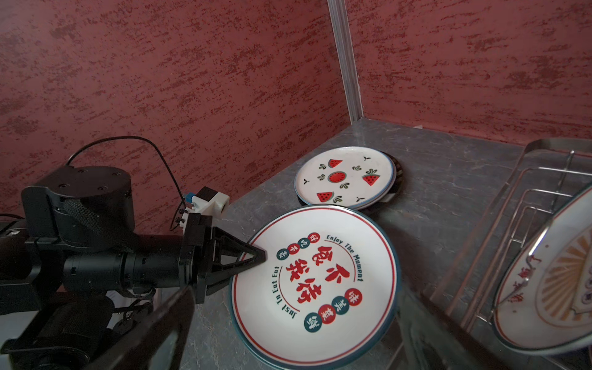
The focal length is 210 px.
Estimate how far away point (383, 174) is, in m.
0.416
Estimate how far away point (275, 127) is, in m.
0.643
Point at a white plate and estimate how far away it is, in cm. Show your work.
Location: (313, 302)
Edges: (231, 286), (397, 286)
Size in the image = 397 − 231 = 166 px
Real size ≈ 19.3 cm
Distance from the camera = focal length × real size ÷ size in the image = 210 × 19.3 ÷ 166 = 24.4 cm
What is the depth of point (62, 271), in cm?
20.3
